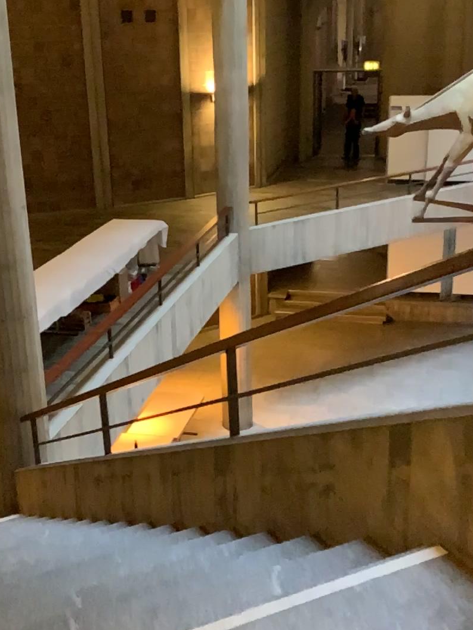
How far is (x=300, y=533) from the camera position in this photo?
3.44 meters

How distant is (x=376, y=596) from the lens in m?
2.47

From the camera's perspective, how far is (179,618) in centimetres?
253

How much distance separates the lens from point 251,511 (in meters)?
3.76

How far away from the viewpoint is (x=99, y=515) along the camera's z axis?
4846mm

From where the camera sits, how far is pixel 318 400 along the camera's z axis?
3446 millimetres

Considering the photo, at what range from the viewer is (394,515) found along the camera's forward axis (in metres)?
2.90

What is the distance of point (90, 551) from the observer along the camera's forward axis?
4.03 metres

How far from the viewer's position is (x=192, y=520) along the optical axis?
422cm
